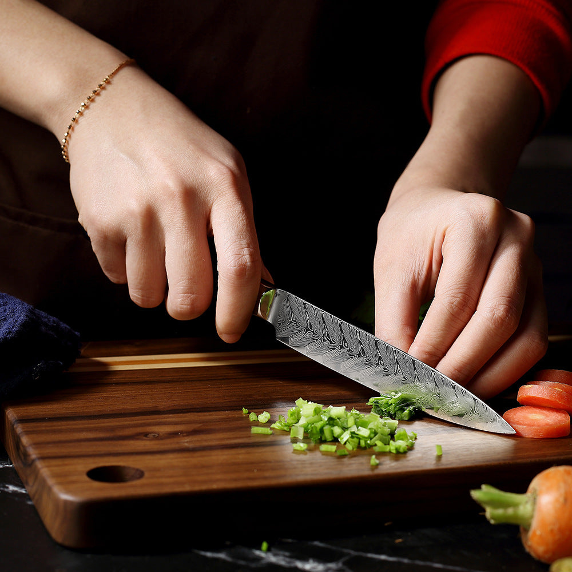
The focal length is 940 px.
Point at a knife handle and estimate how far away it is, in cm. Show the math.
Location: (264, 299)
Endpoints: (260, 317), (267, 281)
Span in the image = sqrt((267 - 260)^2 + (317 - 281)^2) = 37 px
Physical span ≈ 1.9 cm
Depth = focal length * physical span / span in the image = 940 * 1.9 / 37 = 48.3 cm
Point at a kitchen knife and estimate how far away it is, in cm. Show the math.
Location: (370, 361)
Endpoints: (258, 301), (512, 432)
Span in the image = sqrt((512 - 258)^2 + (432 - 301)^2) = 286 px
Physical span ≈ 14.3 cm
Depth = focal length * physical span / span in the image = 940 * 14.3 / 286 = 47.0 cm
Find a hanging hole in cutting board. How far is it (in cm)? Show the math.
Location: (115, 473)
Endpoints: (86, 473), (144, 473)
Span in the image = 144 - 86 = 58 px
Physical span ≈ 2.4 cm
Depth = focal length * physical span / span in the image = 940 * 2.4 / 58 = 38.9 cm
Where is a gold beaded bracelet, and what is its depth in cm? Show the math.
Location: (85, 106)
Endpoints: (62, 156), (130, 59)
Span in the image = sqrt((130 - 62)^2 + (156 - 59)^2) = 118 px
Physical span ≈ 6.1 cm
Depth = focal length * physical span / span in the image = 940 * 6.1 / 118 = 48.6 cm
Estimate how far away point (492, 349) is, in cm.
45.3
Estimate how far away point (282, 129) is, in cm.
58.2
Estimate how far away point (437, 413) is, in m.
0.448
